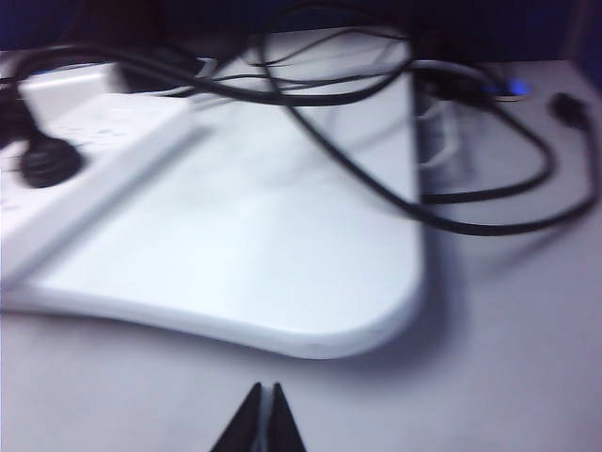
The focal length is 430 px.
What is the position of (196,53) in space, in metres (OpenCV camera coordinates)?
(-0.119, -0.184, 0.462)

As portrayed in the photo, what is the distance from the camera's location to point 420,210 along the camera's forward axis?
232 mm

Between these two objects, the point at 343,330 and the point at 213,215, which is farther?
the point at 213,215

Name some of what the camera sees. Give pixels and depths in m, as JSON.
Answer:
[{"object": "black plug", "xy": [45, 160], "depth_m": 0.238}, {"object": "charger", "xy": [69, 87], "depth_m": 0.362}, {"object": "raised white rectangular board", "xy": [282, 236], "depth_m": 0.229}]

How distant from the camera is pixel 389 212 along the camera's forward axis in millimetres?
236

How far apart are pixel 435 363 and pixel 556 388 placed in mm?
57

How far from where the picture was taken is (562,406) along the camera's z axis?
202 mm

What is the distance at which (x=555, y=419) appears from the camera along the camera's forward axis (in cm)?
19.7

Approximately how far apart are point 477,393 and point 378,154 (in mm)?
152

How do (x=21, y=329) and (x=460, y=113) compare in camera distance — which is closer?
(x=21, y=329)

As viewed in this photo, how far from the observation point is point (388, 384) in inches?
8.63

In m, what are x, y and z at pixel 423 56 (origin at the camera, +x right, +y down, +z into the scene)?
(0.123, -0.177, 0.452)

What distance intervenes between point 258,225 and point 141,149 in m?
0.10

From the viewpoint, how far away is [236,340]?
0.19 m

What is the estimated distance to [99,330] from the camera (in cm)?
26.5

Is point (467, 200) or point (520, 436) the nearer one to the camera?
point (520, 436)

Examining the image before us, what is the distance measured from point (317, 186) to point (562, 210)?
0.19m

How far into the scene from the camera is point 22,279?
22.0 cm
